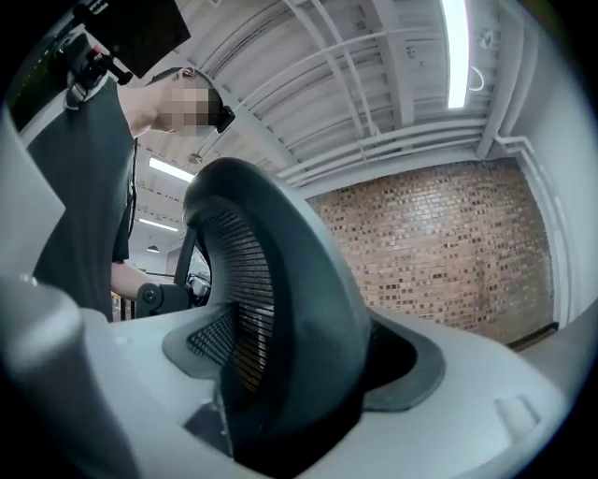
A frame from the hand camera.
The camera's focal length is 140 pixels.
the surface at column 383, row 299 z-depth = 66.7in
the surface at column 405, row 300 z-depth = 59.3in
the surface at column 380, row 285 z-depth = 69.9in
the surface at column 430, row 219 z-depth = 59.7in
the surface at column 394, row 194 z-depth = 75.1in
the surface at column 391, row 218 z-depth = 74.3in
